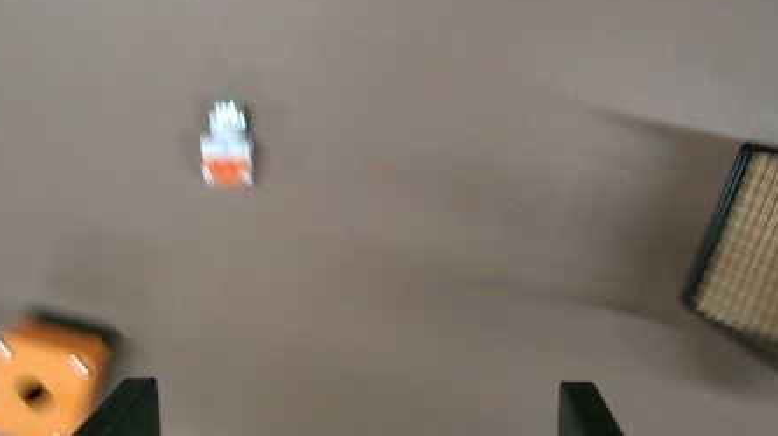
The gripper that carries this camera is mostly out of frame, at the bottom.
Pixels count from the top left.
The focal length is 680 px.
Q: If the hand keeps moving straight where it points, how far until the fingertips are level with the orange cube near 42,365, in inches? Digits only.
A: 13
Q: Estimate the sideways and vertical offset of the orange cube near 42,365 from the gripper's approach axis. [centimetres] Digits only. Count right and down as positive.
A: -26, 12
